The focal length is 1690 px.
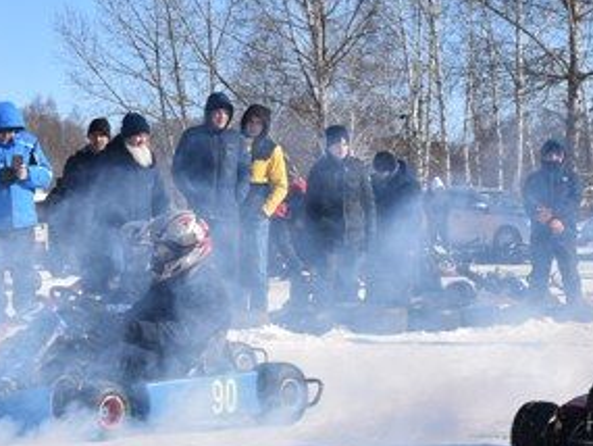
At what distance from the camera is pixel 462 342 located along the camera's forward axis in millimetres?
12790

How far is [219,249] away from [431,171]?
74.0ft

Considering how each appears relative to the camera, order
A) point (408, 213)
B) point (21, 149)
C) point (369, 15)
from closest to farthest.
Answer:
point (21, 149) < point (408, 213) < point (369, 15)

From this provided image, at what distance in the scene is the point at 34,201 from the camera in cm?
1222

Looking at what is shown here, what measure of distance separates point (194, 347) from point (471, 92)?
28.0 m

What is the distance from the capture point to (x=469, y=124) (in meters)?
37.5

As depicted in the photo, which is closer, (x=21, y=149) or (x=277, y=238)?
(x=21, y=149)

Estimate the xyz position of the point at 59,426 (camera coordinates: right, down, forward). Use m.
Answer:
(-1.16, 0.99, 8.16)

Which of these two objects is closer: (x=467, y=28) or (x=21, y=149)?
(x=21, y=149)

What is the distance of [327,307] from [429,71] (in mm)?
20323

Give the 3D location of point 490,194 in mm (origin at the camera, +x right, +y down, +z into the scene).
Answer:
(3337, -477, 29281)

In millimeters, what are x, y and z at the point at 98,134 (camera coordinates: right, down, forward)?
(-1529, -681, 13119)

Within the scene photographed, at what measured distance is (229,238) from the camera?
1312 centimetres

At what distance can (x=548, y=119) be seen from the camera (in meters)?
40.9

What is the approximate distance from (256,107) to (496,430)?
5.82m

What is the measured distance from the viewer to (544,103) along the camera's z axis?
1250 inches

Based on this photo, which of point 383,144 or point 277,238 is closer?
point 277,238

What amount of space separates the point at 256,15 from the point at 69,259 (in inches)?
858

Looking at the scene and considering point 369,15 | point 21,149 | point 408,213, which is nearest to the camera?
point 21,149

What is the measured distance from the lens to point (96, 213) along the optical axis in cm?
1205

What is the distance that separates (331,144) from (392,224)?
1576mm

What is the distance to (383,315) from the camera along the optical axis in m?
13.6

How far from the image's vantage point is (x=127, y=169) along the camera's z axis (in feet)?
38.9
